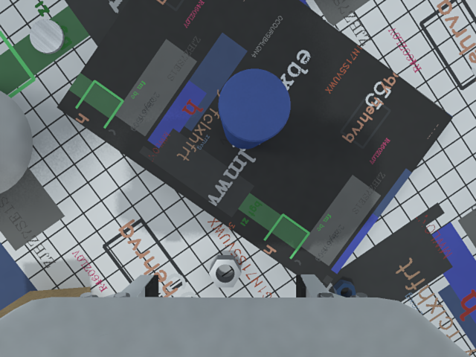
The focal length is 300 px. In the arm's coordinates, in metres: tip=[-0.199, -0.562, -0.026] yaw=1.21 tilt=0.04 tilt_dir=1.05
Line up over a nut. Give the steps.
Nut: pixel (224, 280)
Spot straight below the gripper: (228, 259)
Offset right in the picture ≈ -0.003 m
Offset up in the picture ≈ -0.015 m
Picture right, in the arm's axes = (cos(yaw), sin(yaw)) = (cos(1.21), sin(1.21)) = (0.353, 0.936)
Picture up, in the arm's axes = (-sin(yaw), cos(yaw)) = (-0.936, 0.353)
Move = offset right × picture right + offset up × picture up = -0.003 × (0.353, 0.936) + (-0.015) × (-0.936, 0.353) = (0.013, -0.008) m
Goal = tip + move = (-0.199, -0.562) + (0.013, -0.008) = (-0.186, -0.570) m
Length of the move = √(0.013² + (-0.008)²) = 0.015 m
Lined up to begin with (within 0.02 m)? 0.015 < 0.02, so yes
